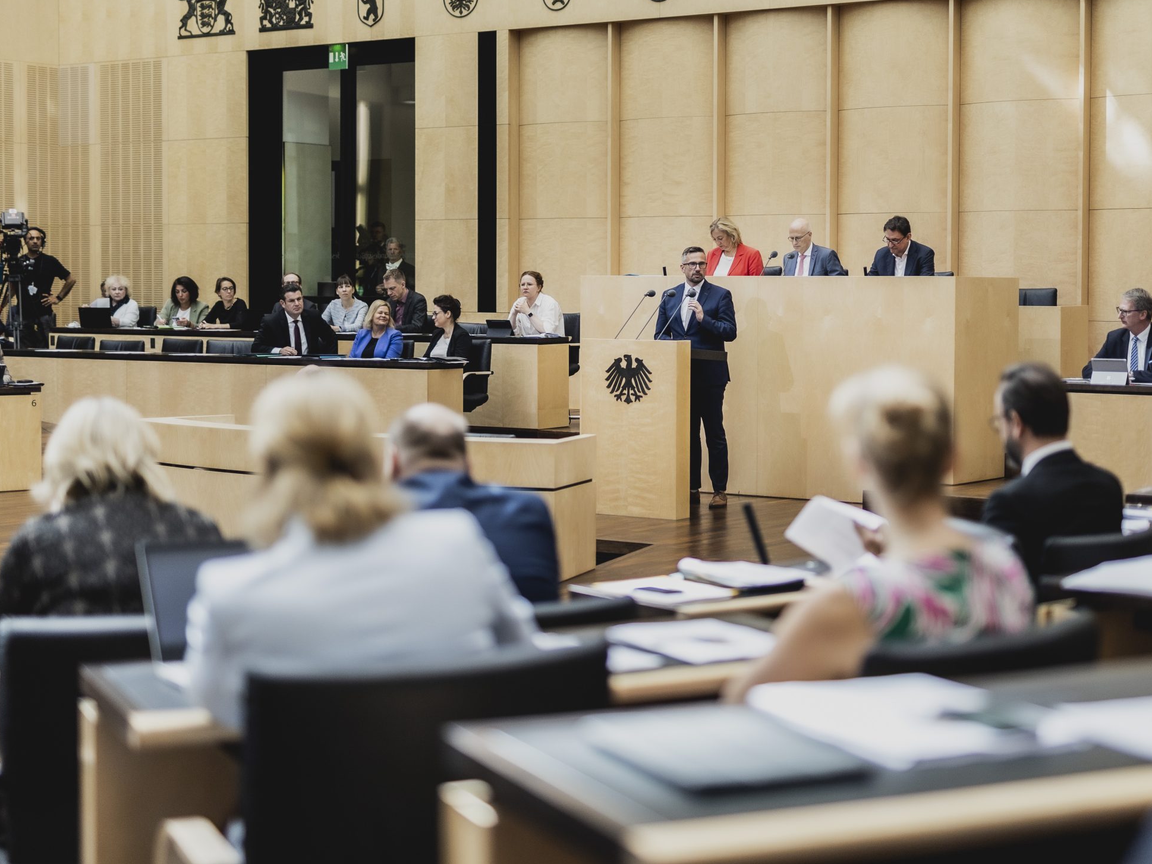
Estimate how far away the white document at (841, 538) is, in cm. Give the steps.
Opposite edges: (803, 507), (865, 551)
Real size: about 15.8 cm
Size in pixels = sqrt((865 - 803)^2 + (551 - 507)^2) = 76 px
Focal length: about 1560 px
Distance from the camera = focal length * real size / size in pixels = 1560 * 15.8 / 76 = 324.3 cm
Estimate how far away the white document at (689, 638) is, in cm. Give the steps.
Opposite edges: (611, 643), (768, 632)
Real size: about 27.7 cm
Size in pixels = sqrt((768 - 611)^2 + (643 - 632)^2) = 157 px
Distance from the camera = focal length * real size / size in pixels = 1560 * 27.7 / 157 = 275.2 cm
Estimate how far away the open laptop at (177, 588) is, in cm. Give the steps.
Opposite edges: (180, 541), (180, 660)
Real size: about 21.3 cm
Size in pixels = 660 - 541 = 119 px
Distance from the camera = focal length * real size / size in pixels = 1560 * 21.3 / 119 = 279.2 cm
